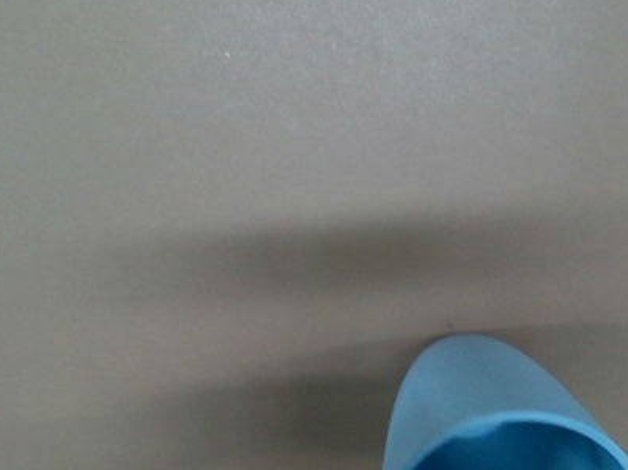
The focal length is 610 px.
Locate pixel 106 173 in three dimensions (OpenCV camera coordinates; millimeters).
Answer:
(-88, -26, 267)

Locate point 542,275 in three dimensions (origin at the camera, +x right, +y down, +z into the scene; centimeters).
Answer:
(10.0, 1.8, 25.9)

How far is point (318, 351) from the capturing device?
10.84 inches

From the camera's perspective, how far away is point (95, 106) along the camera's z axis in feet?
0.859

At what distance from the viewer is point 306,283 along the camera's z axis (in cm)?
26.9

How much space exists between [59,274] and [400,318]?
0.153 metres

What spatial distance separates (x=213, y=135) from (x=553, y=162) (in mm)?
142

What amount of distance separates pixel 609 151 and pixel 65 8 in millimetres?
229

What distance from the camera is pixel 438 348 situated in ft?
0.851

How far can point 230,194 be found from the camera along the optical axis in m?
0.264

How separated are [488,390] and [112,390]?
17.8 cm

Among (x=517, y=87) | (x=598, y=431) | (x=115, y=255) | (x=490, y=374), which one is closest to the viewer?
(x=598, y=431)

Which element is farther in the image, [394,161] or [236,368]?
[236,368]

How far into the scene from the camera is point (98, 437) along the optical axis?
0.968 ft

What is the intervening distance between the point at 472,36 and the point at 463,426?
5.95 inches

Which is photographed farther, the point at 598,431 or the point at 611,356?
the point at 611,356

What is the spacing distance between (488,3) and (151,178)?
0.155 meters

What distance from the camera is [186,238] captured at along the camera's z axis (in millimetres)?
270

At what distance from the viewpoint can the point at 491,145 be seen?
25.0cm

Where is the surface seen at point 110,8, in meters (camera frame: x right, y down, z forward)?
(-0.080, -0.090, 0.253)

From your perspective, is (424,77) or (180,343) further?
(180,343)

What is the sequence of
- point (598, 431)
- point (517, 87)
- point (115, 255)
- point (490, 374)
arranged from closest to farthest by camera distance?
point (598, 431) → point (490, 374) → point (517, 87) → point (115, 255)

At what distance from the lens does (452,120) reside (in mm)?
249
